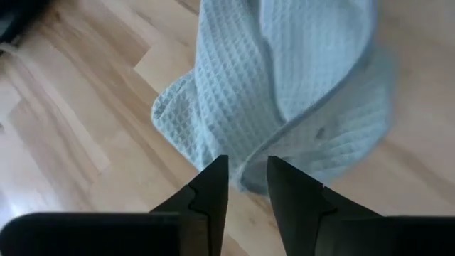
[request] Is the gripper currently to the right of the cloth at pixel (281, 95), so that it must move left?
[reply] No
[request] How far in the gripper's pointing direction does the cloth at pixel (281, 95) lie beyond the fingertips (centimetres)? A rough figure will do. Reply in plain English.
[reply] The fingertips would come level with the cloth at pixel (281, 95) after a forward move of 9cm.
